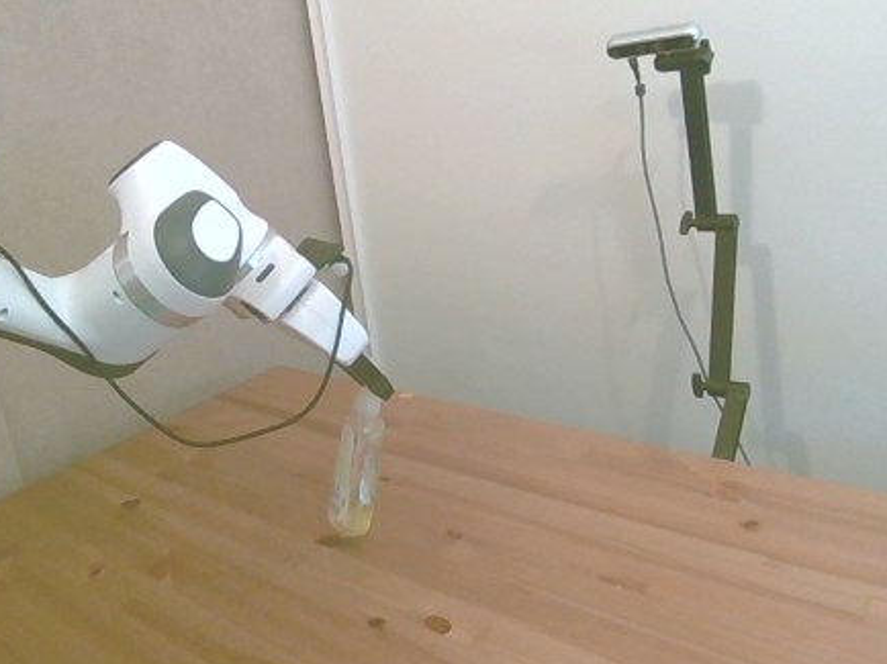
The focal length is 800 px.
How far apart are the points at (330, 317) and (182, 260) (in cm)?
15.0
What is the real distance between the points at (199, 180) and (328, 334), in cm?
18.0
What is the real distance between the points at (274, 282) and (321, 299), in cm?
4.5
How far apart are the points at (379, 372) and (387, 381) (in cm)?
1.5
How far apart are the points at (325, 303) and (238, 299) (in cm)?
8.5
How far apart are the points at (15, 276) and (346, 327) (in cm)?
27.7
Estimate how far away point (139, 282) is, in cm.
64.3
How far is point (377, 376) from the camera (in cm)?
84.7
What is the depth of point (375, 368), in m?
0.84
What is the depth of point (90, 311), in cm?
66.5
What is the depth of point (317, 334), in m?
0.72
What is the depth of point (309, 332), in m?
0.72
